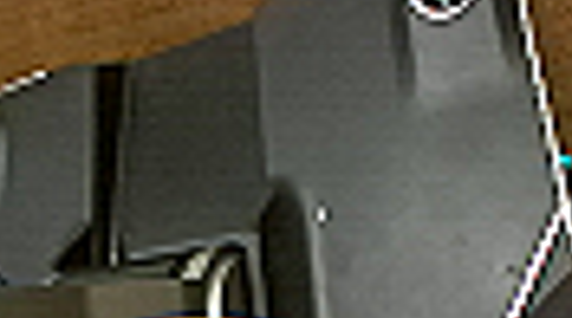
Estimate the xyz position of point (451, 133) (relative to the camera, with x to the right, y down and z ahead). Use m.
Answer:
(0.126, -0.019, 0.443)

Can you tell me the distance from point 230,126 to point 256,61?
72mm

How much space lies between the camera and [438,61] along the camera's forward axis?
1.521 ft

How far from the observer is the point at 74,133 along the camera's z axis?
62.4 cm

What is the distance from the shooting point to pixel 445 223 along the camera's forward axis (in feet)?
1.389

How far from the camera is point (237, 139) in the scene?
0.565 m

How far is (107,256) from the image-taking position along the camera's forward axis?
58.3 centimetres

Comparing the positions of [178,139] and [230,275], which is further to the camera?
[178,139]

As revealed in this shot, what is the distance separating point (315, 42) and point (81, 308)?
0.975ft

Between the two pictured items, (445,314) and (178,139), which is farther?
(178,139)

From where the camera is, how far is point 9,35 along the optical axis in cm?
91.5

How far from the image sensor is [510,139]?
16.67 inches

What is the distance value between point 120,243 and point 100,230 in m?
0.024

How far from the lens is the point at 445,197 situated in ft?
1.410

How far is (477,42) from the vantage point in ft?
1.491

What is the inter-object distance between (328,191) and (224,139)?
14.7 centimetres

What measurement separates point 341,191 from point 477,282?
12.7 centimetres

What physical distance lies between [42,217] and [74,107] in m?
0.120

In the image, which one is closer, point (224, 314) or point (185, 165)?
point (224, 314)

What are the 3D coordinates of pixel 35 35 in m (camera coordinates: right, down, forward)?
(-0.357, -0.175, 0.884)

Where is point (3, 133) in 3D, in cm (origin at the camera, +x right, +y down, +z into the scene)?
(-31.2, -2.7, 67.4)
